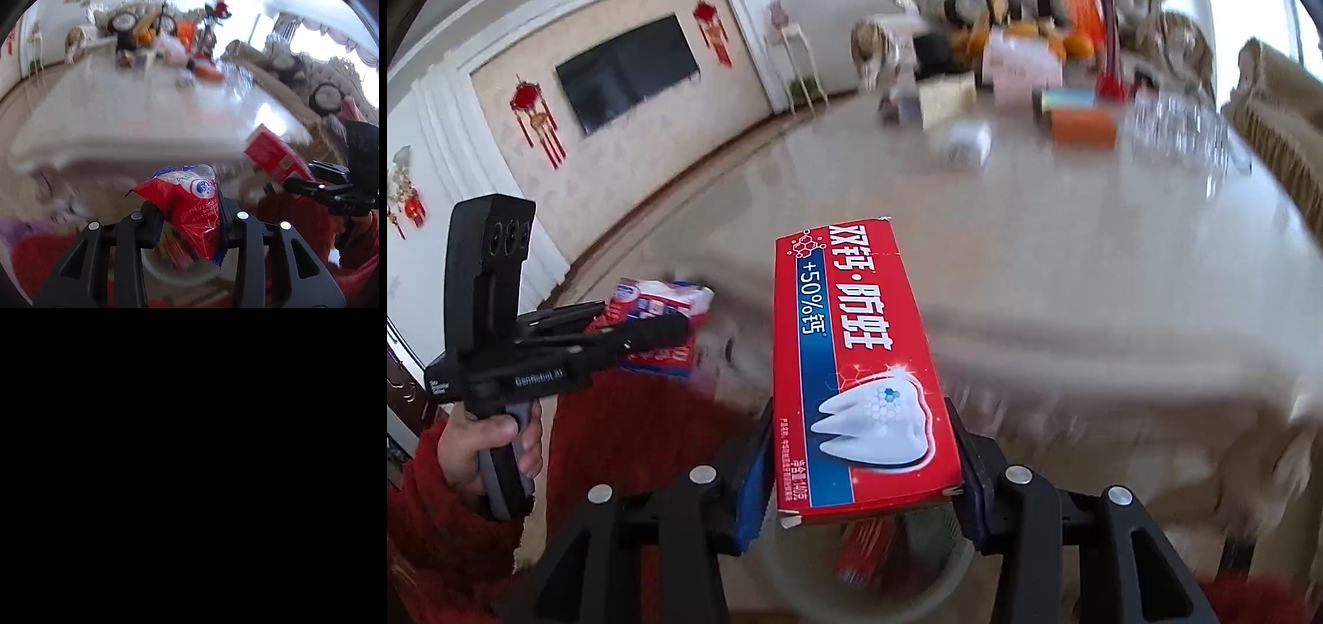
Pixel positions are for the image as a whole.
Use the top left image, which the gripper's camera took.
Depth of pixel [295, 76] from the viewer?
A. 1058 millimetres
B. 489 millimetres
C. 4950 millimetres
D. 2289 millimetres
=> A.
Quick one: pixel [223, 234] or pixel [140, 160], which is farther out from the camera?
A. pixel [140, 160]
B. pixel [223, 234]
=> A.
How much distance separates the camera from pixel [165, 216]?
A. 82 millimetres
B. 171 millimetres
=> A.
